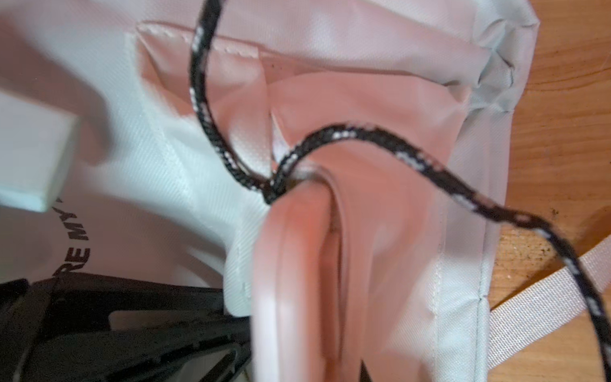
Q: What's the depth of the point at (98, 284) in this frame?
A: about 4.8 in
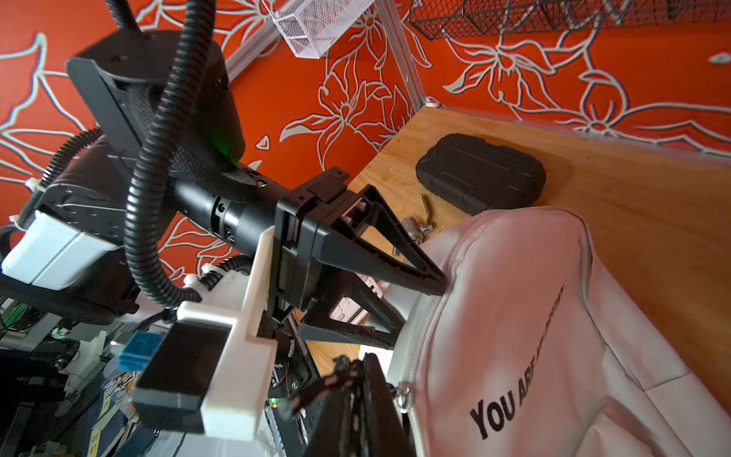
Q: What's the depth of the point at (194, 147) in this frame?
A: about 5.9 in
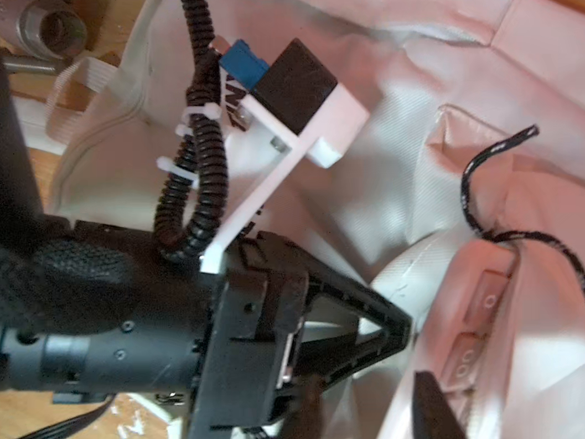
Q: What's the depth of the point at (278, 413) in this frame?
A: about 6.3 in
